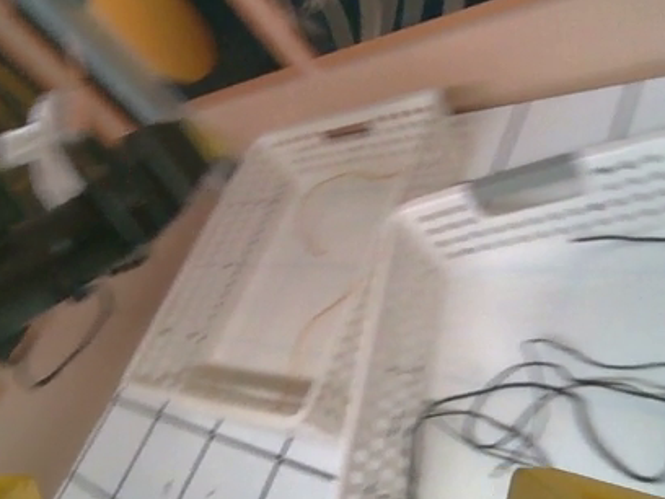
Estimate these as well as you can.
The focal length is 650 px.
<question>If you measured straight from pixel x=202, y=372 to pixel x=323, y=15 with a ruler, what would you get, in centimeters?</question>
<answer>39.4 centimeters</answer>
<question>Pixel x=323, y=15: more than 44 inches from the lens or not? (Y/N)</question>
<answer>N</answer>
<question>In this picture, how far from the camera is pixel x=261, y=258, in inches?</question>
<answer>29.5 inches</answer>
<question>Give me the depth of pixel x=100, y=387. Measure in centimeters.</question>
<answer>82.6 centimeters</answer>
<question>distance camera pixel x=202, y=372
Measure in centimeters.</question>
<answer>68.1 centimeters</answer>
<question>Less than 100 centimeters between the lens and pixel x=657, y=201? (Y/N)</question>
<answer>Y</answer>
